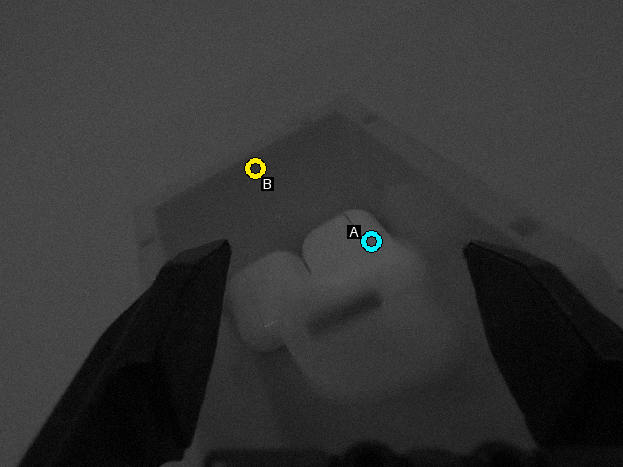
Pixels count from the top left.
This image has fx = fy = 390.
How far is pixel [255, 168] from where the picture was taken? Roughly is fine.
7 inches
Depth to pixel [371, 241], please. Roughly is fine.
7 inches
